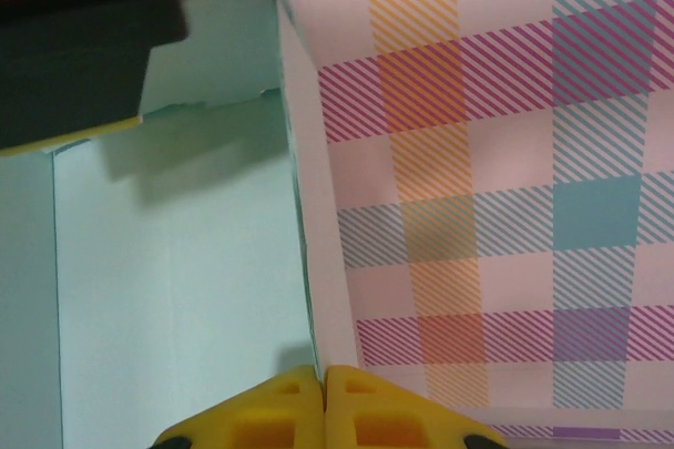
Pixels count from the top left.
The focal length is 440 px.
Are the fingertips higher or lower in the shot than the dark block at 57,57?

lower

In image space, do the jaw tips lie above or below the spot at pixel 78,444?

above

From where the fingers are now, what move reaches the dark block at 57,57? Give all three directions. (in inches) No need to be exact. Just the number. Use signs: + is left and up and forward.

1, 3, 0

